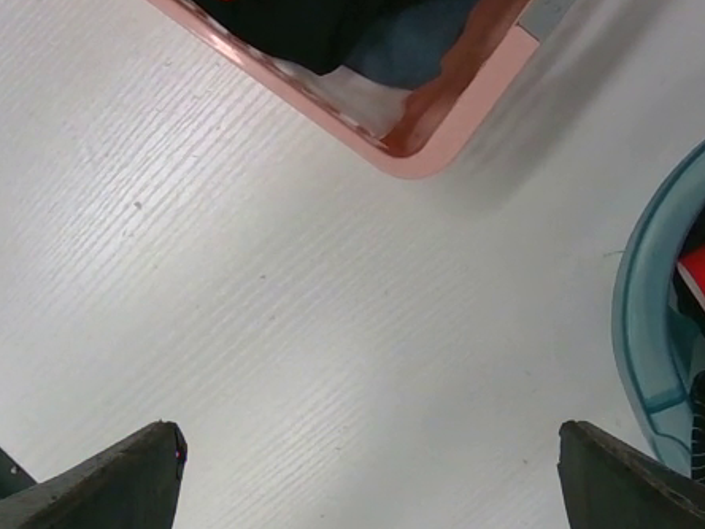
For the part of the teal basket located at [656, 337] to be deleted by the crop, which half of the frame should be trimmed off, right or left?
Right
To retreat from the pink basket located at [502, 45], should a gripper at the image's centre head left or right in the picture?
Left
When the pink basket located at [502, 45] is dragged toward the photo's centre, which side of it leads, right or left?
Left
